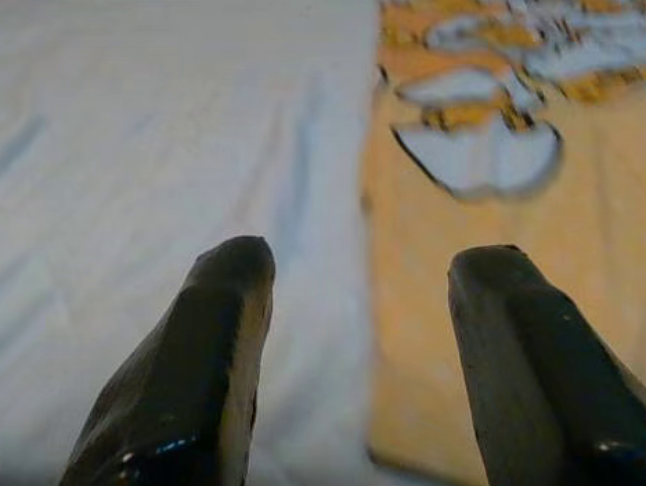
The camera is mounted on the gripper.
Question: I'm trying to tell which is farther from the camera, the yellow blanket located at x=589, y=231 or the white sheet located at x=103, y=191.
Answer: The white sheet

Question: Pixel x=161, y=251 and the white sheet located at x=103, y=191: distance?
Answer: ~0.102 meters

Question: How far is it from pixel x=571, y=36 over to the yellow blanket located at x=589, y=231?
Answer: ~0.447 meters

